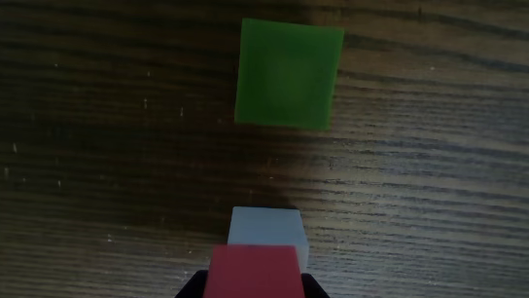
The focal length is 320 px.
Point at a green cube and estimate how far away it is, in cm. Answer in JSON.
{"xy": [289, 52], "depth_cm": 8.0}
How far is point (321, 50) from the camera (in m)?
0.08
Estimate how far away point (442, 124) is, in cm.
11.1
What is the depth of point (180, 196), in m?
0.12
